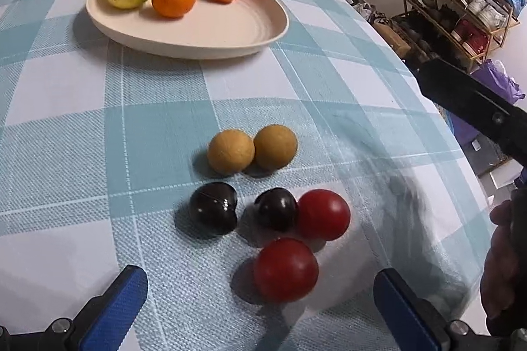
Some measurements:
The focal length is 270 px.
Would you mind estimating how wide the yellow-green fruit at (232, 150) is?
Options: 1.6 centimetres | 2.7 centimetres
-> 2.7 centimetres
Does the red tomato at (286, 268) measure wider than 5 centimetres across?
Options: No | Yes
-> No
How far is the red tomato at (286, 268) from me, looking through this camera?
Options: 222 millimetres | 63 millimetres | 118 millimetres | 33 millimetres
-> 118 millimetres
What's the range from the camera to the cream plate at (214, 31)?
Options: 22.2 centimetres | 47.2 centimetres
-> 22.2 centimetres
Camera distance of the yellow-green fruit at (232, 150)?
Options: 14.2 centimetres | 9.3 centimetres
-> 14.2 centimetres
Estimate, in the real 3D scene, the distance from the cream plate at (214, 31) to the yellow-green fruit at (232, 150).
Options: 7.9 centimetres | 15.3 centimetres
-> 15.3 centimetres
